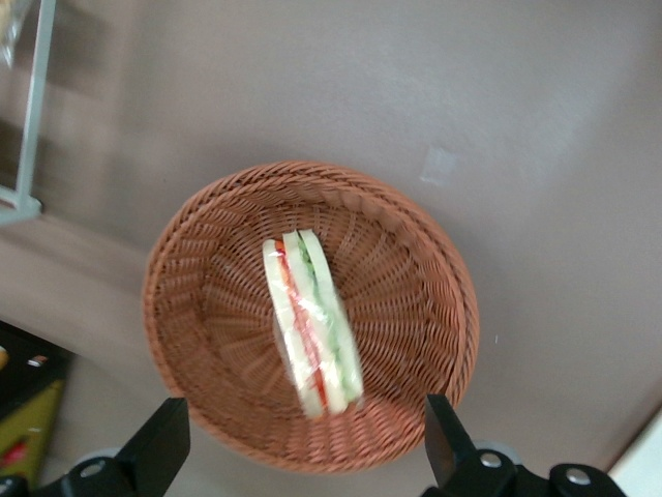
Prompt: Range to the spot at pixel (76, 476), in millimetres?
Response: Approximately 98 millimetres

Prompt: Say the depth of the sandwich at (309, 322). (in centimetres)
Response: Approximately 30.7 centimetres

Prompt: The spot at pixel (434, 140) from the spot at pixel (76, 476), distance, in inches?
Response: Approximately 13.0 inches

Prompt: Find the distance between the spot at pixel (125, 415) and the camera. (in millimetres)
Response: Approximately 463 millimetres

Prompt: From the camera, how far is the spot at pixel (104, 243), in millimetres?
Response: Approximately 407 millimetres

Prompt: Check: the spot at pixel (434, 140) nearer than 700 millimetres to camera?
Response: Yes

